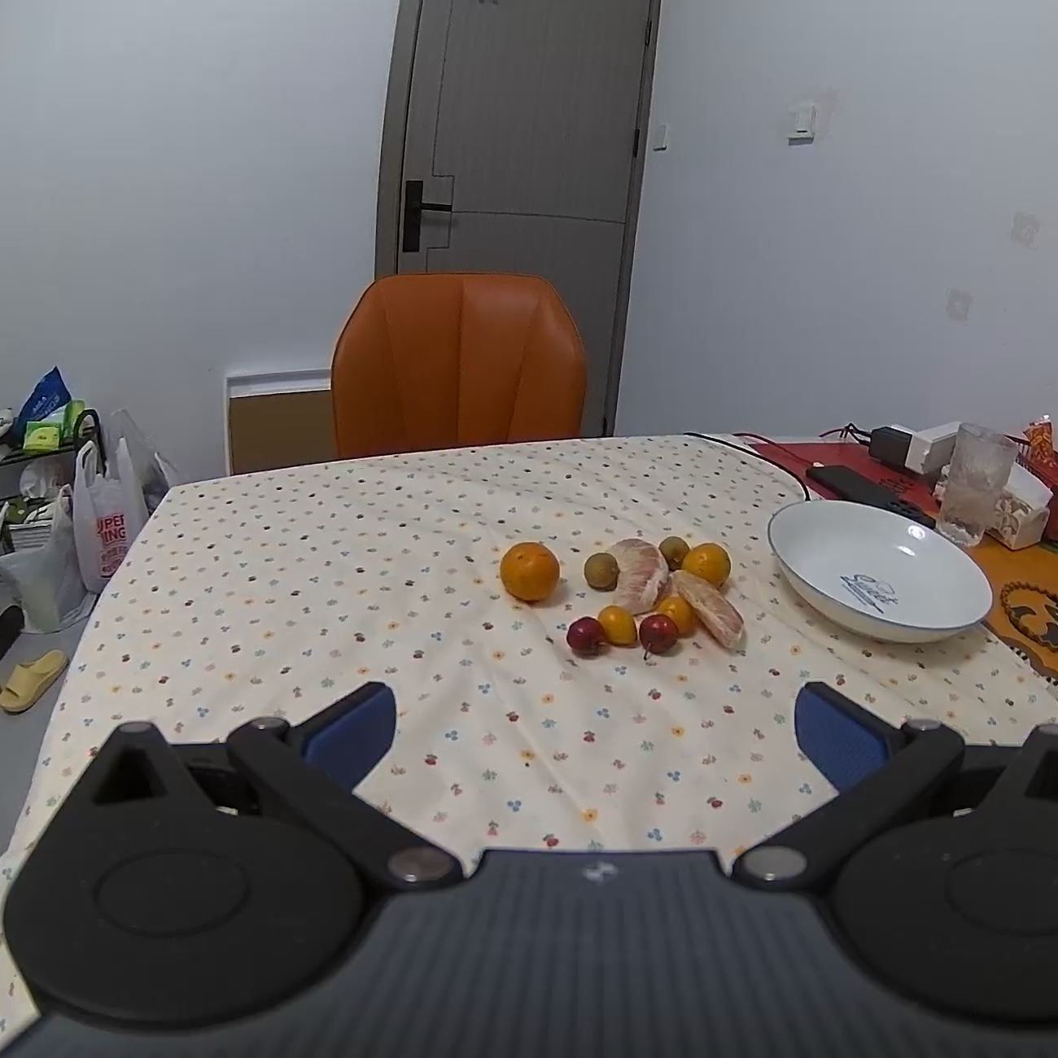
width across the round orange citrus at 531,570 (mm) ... 44
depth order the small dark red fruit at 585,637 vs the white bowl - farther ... white bowl
